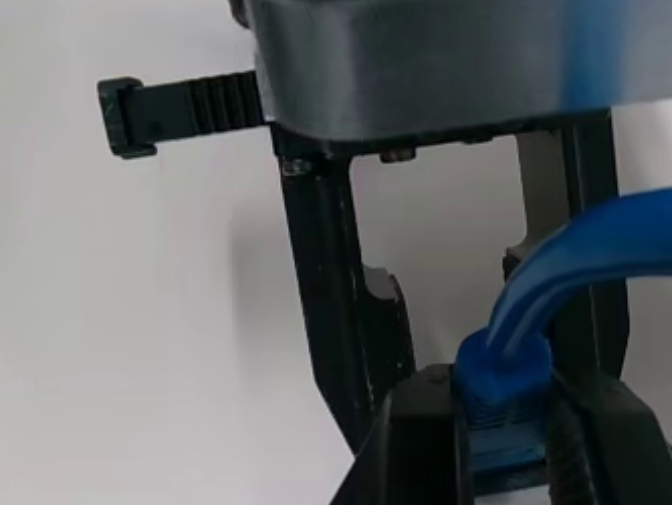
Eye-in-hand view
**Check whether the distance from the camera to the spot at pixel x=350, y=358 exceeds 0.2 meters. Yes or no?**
no

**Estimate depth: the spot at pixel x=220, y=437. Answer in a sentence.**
The distance between the camera and the spot at pixel x=220, y=437 comes out to 0.16 meters.

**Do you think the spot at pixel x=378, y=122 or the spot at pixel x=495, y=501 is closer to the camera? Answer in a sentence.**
From the camera's viewpoint, the closer of the spot at pixel x=378, y=122 and the spot at pixel x=495, y=501 is the spot at pixel x=378, y=122.

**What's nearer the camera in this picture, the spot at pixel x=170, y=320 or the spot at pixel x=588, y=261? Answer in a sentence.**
In this photo, of the spot at pixel x=170, y=320 and the spot at pixel x=588, y=261, the one closer to the camera is the spot at pixel x=588, y=261.

